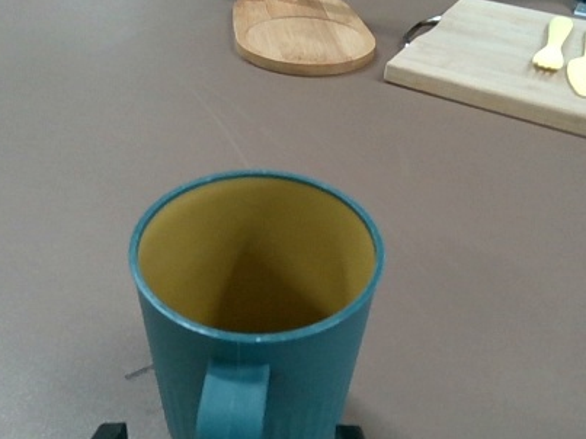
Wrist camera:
Operator: What is the distance between the spot at pixel 162,16 and the spot at pixel 343,311, measured point to point, in millimeters? A rough figure will do. Tell me briefly.
Robot: Estimated: 551 mm.
Operator: In terms of distance from the camera, does the spot at pixel 476,106 exceed the spot at pixel 162,16? Write 1 for yes and 0 for no.
Robot: 0
Operator: Less than 450 mm between the lens and the spot at pixel 320,215? Write 1 for yes and 0 for no.
Robot: 1
Operator: How far is the spot at pixel 476,106 from the spot at pixel 415,45, in millimeters? A rough figure will do. Tell me briefly.
Robot: Looks like 96 mm.
Operator: Say the depth of the spot at pixel 154,166. I need it in millimeters. A rough figure will do. Tell me briefly.
Robot: About 391 mm from the camera.
Operator: Any idea how far the spot at pixel 320,215 is from the spot at pixel 93,28, in millimeters? A rough figure will do. Tell me briefly.
Robot: approx 476 mm
Operator: Distance from camera: which is greater, the spot at pixel 343,311 or the spot at pixel 93,28? Tell me briefly.
Robot: The spot at pixel 93,28, by depth.
